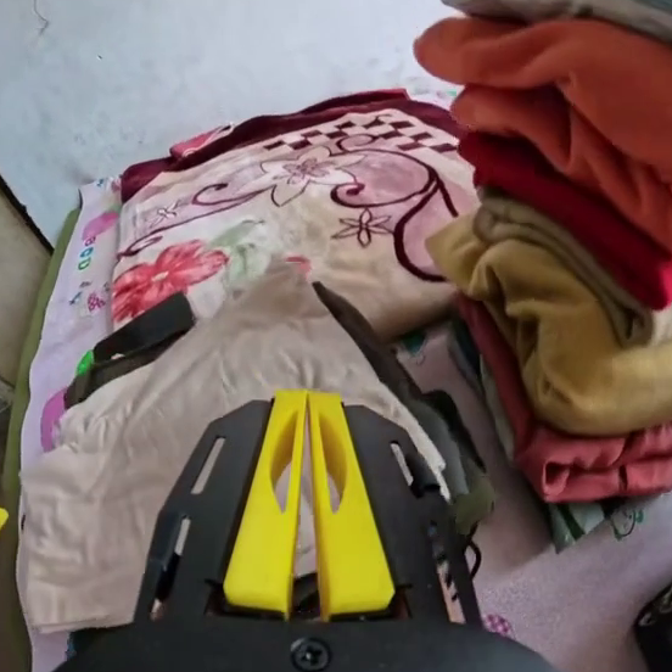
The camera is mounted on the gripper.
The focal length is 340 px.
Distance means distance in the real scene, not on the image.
Input: Distance of pixel (56, 552) relative to pixel (554, 459)? Reply in plain English.
Output: As the crow flies, pixel (554, 459) to pixel (56, 552) is 43.1 cm.
Input: What's the depth to pixel (268, 569)? Reply in plain English.
Output: Seen from the camera, pixel (268, 569) lies at a depth of 5.6 cm.
Input: I want to know how far pixel (145, 134) is from the camera. Reply in plain English.
Output: The scene depth at pixel (145, 134) is 106.7 cm.
Input: Please determine how far apart pixel (268, 569) and pixel (286, 154) are. Reply in plain English.
Output: Between pixel (268, 569) and pixel (286, 154), the distance is 107.6 cm.
Input: Now find how far pixel (145, 134) is from pixel (546, 190). Reply in plain English.
Output: The vector from pixel (546, 190) to pixel (145, 134) has a length of 138.1 cm.
Input: Which is closest to the camera between pixel (286, 154) and pixel (554, 459)? Reply in plain English.
Output: In the depth comparison of pixel (286, 154) and pixel (554, 459), the closer one is pixel (554, 459).
